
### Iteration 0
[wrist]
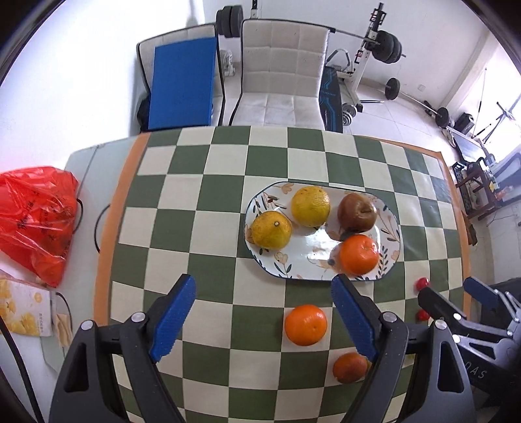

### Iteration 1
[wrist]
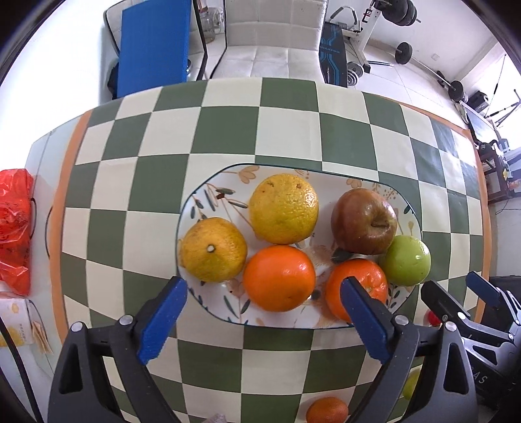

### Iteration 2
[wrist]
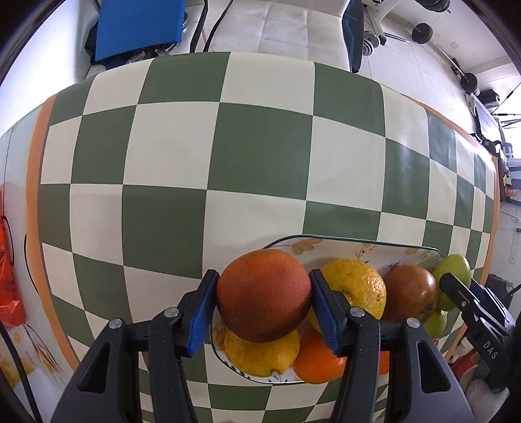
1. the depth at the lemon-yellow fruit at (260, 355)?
11 centimeters
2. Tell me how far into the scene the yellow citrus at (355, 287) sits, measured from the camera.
11 centimeters
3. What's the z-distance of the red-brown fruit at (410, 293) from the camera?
12 centimeters
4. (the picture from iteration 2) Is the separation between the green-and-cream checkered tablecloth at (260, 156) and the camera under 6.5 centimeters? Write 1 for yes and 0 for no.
0
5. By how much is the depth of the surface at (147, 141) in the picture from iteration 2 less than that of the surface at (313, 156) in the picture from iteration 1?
8 centimeters
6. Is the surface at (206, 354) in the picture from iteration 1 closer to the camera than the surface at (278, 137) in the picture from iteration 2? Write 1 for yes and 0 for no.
0
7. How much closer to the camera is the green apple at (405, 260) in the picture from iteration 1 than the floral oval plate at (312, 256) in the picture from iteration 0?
15 centimeters
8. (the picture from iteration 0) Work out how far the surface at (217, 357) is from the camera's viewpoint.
26 centimeters
